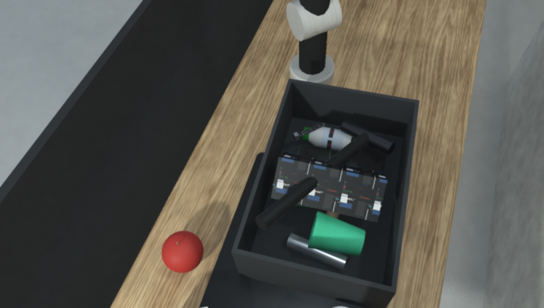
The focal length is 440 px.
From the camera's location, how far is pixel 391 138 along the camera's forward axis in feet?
3.124

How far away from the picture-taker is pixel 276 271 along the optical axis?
733mm

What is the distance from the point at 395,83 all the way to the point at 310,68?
0.209m

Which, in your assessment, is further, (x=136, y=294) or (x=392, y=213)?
(x=392, y=213)

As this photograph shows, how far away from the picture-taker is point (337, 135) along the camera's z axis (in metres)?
0.906

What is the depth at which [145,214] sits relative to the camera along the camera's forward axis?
1.196 metres

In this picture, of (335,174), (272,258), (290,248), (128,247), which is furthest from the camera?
(128,247)

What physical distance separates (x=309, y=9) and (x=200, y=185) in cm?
41.6

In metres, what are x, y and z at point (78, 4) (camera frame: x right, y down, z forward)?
(-1.094, -0.844, 2.510)

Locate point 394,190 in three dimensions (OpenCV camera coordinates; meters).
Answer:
(0.244, 0.072, 0.885)

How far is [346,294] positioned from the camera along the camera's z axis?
737 mm

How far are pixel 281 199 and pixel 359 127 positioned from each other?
25.4 cm

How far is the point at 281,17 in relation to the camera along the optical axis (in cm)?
118.7

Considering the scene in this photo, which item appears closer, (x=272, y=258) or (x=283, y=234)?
(x=272, y=258)

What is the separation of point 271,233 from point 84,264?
0.444m

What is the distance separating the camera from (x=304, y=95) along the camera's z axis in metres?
0.926

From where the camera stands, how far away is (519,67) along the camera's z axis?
188.8cm

